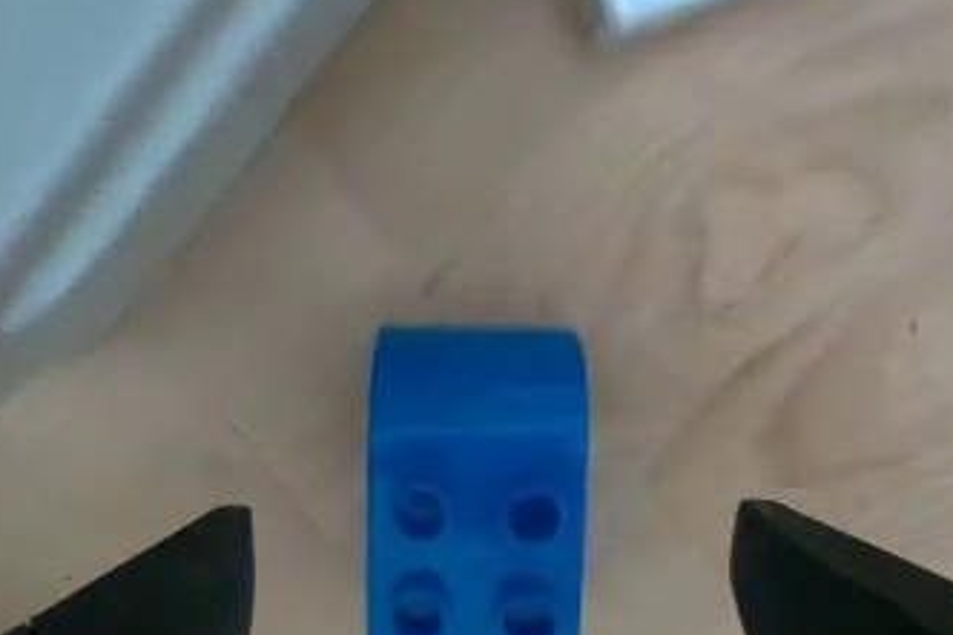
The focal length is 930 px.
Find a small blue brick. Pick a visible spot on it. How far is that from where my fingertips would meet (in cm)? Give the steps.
Where the fingertips would meet: at (486, 534), depth ≈ 11.0 cm
Small blue brick: at (475, 492), depth ≈ 13.3 cm
Forward = object depth - fingertip depth = 13.3 - 11.0 = 2.3 cm
Right of the fingertips ≈ 0.1 cm
Down from the fingertips ≈ -0.2 cm
Straight-line distance = √(forward² + right² + down²) = √(2.3² + 0.1² + (-0.2)²) = 2.3 cm
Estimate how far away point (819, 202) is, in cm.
14.1
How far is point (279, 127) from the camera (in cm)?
14.6
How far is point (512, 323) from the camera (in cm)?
14.9
